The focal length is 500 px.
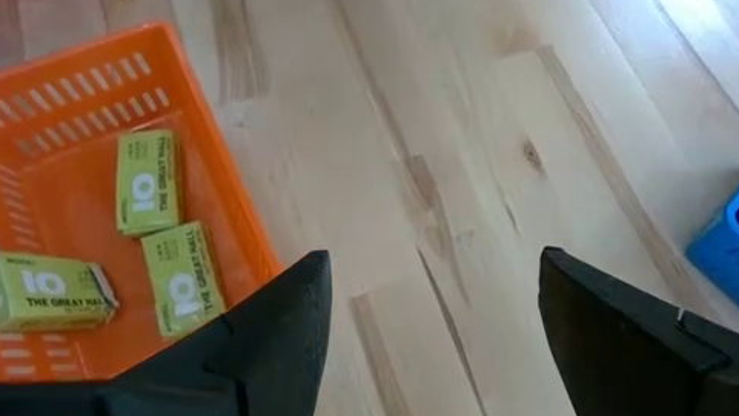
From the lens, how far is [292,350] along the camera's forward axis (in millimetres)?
77

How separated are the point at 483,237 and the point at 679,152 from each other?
0.138 m

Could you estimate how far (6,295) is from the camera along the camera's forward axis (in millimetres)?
199

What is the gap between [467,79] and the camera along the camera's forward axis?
0.997 feet

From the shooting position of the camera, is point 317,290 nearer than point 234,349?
No

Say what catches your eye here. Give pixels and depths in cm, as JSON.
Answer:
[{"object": "orange bin", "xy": [2, 118], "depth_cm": 24.5}]

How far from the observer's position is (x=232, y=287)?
256 millimetres

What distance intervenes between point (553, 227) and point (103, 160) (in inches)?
9.81

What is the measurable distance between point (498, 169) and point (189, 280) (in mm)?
174

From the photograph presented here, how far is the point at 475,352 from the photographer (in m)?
0.249

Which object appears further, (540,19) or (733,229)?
(540,19)

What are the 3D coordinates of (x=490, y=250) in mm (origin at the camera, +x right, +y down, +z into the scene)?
(66, 23, 267)

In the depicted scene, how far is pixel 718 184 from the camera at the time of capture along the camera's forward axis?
0.284 meters

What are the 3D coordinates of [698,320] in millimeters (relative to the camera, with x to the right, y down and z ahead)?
(49, 17, 71)

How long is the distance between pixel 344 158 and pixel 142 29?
0.119 metres

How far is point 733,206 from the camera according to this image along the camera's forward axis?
21.6cm

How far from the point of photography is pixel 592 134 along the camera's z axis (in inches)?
11.54

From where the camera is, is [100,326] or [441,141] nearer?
[100,326]
